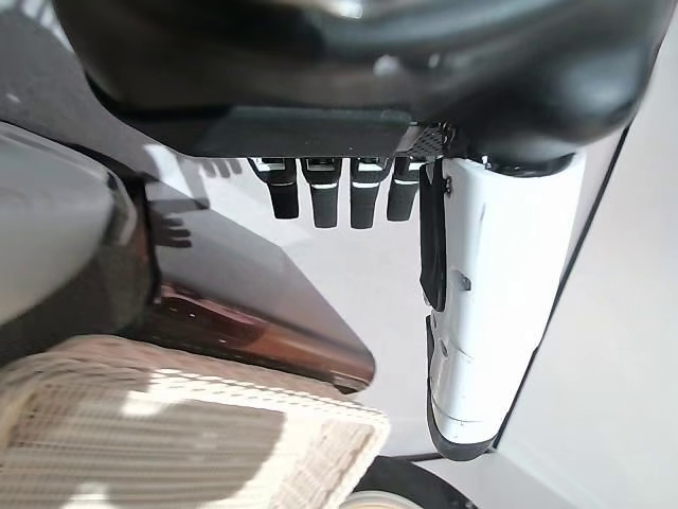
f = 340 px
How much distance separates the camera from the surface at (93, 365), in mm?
195 mm
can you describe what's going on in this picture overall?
a black and white robot hand is seen up close, with its fingers reaching over a pale surface. below and to the left there's a woven basket, a shiny dark brown object and a rounded silvery object. bright light is casting shadows across the scene.
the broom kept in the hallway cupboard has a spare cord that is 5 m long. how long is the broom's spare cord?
the broom's spare cord is 5 m long.
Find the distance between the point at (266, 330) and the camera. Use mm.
343 mm
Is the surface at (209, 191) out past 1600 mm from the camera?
no
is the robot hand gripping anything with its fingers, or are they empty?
the fingers are empty and not gripping anything.
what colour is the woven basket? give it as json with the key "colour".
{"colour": "beige"}
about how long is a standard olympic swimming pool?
an olympic swimming pool is 50 metres long.
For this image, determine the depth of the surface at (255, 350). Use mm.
339 mm
